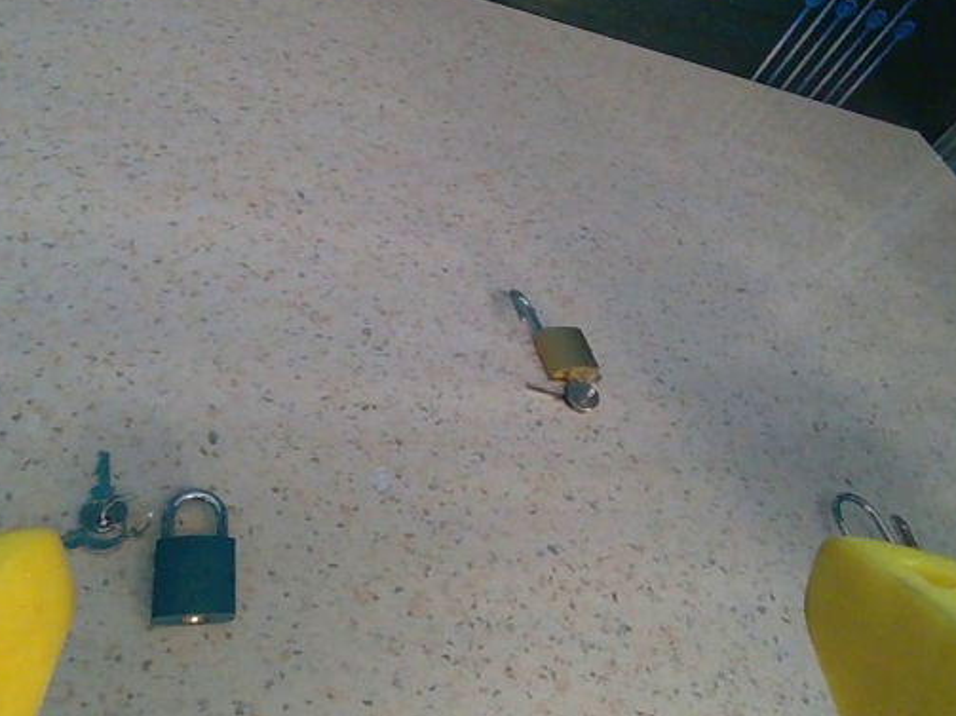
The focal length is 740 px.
If the small brass padlock at (x=565, y=352) were moved to exactly where the key at (x=99, y=515) is, would it look smaller in the photo?
1) yes
2) no
2) no
If you packed items into a bag while scanning the picture left to right, would the small brass padlock at (x=565, y=352) go in after the teal padlock at (x=194, y=557)?
1) yes
2) no
1) yes
Nudge the teal padlock at (x=194, y=557) a little leftward in the picture: are the small brass padlock at (x=565, y=352) and the teal padlock at (x=194, y=557) then closer together or further apart?
1) closer together
2) further apart
2) further apart
